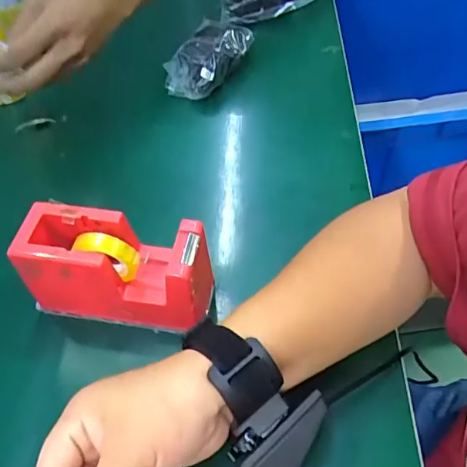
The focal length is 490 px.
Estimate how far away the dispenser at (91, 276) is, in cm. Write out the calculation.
Opposite edges: (6, 254), (214, 279)
Physical size ≈ 15.2 cm
Size in the image = √((214 − 6)² + (279 − 254)²) = 209 px
Distance from the camera = focal length × physical size ÷ size in the image = 490 × 15.2 ÷ 209 = 35.6 cm
